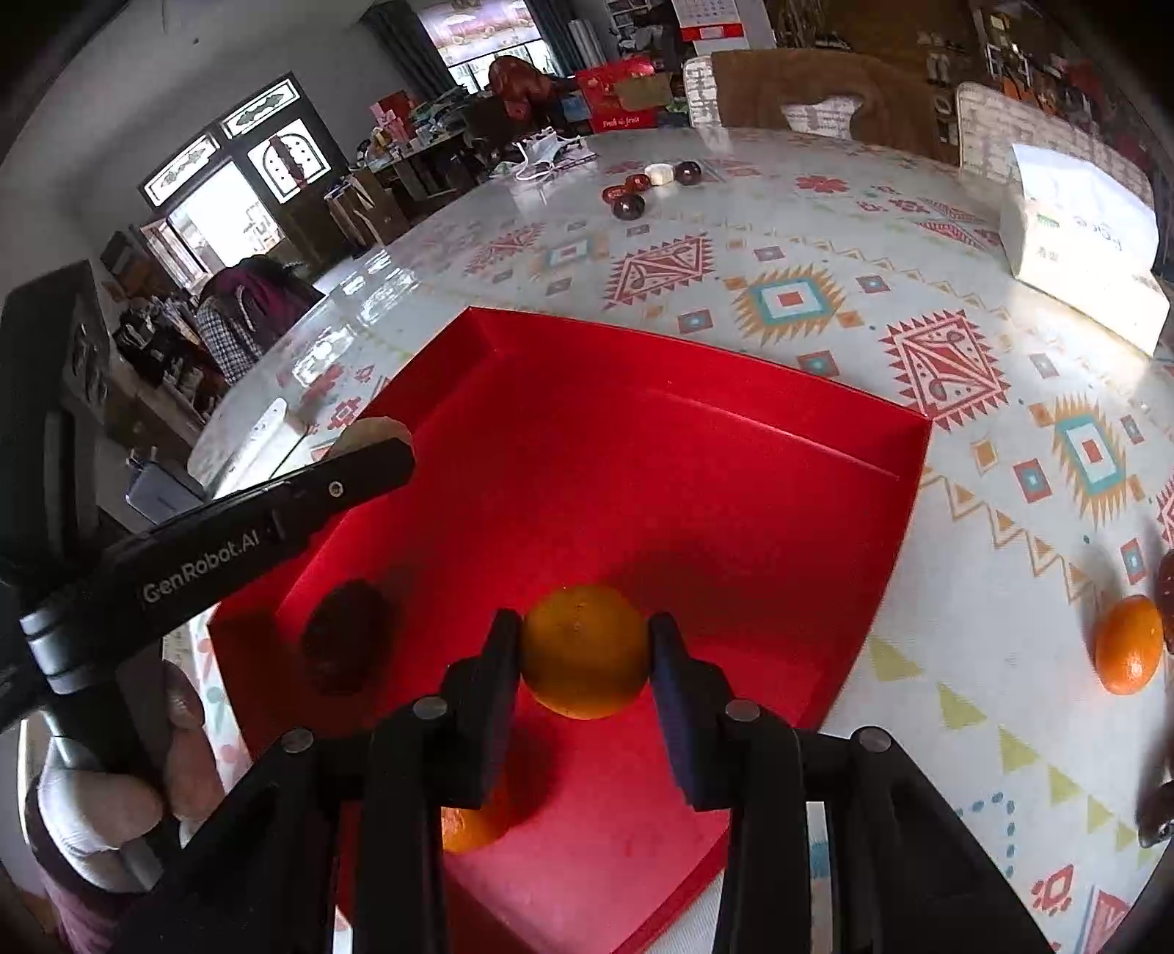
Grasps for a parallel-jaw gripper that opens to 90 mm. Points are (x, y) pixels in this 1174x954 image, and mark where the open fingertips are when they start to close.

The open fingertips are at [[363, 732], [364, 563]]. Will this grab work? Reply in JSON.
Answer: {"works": true}

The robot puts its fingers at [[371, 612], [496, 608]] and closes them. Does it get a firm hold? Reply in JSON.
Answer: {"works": false, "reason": "finger_hits_object"}

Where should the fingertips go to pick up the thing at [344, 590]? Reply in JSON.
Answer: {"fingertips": [[336, 718], [377, 573]]}

